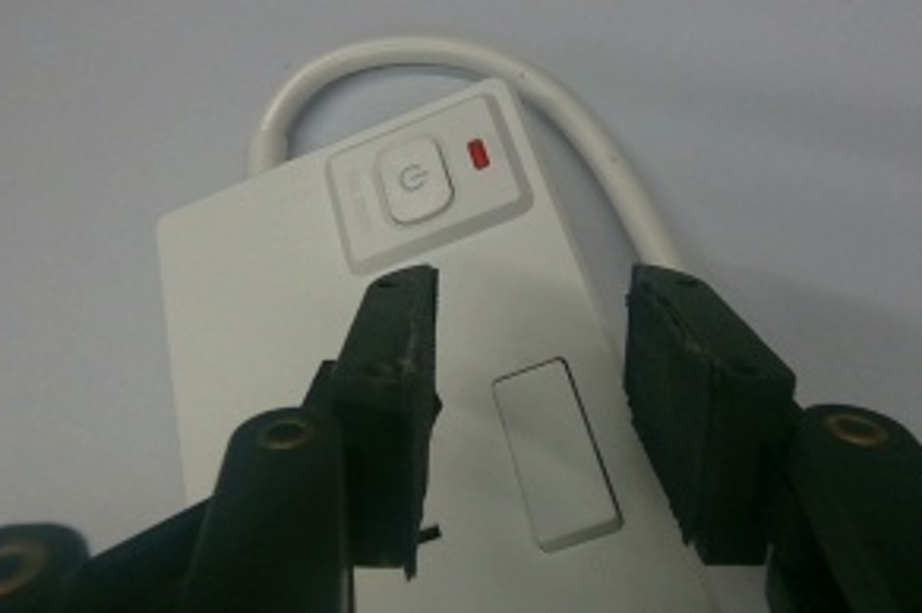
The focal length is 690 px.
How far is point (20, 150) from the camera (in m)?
0.207
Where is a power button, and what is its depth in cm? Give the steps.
Position in the image: (412, 169)
Endpoints: (384, 190), (444, 170)
Span in pixels = √((444 − 384)² + (190 − 170)²) = 63 px
Real span ≈ 1.3 cm
Distance = focal length × real span ÷ span in pixels = 690 × 1.3 ÷ 63 = 14.2 cm
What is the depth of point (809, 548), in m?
0.063
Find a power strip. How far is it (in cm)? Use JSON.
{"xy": [560, 573], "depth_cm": 10.7}
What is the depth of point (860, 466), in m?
0.064
